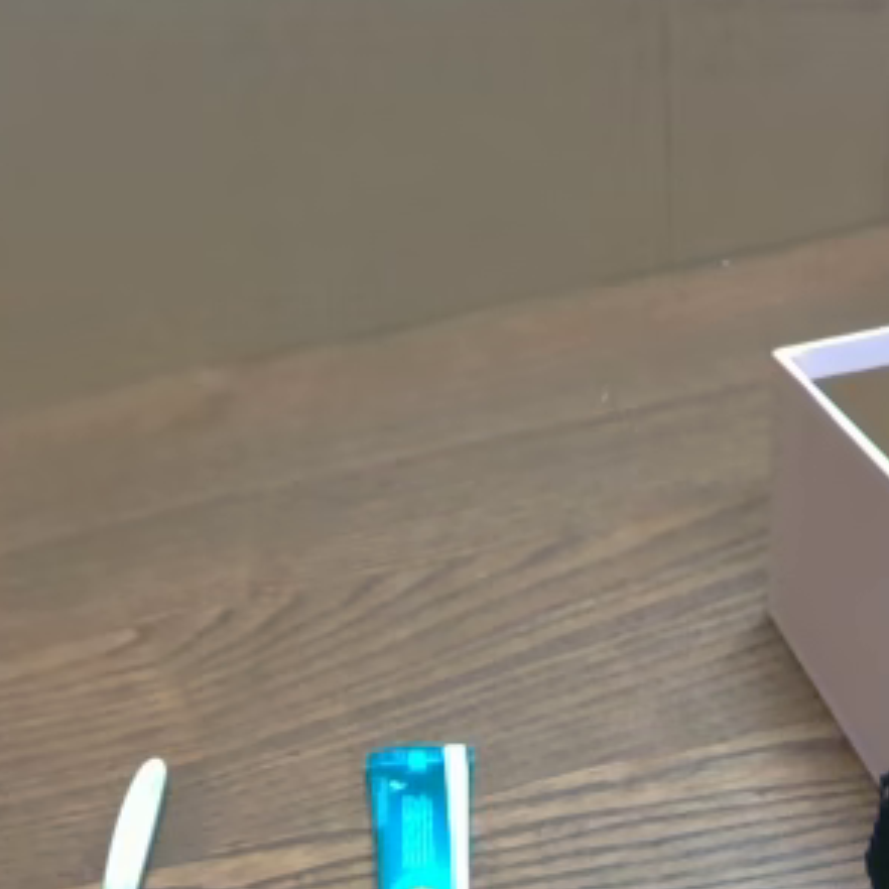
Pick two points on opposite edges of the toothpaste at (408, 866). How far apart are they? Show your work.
Physical size ~ 2.5 cm
Opposite edges: (376, 866), (467, 866)
Size in the image = 467 - 376 = 91 px
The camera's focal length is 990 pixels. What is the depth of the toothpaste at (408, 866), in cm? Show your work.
Distance from the camera = focal length * physical size / size in the image = 990 * 2.5 / 91 = 27.2 cm
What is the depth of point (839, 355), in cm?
29.4
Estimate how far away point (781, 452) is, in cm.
29.8
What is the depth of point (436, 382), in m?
0.54
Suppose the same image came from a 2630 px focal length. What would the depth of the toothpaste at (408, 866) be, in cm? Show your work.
Distance from the camera = focal length * physical size / size in the image = 2630 * 2.5 / 91 = 72.3 cm
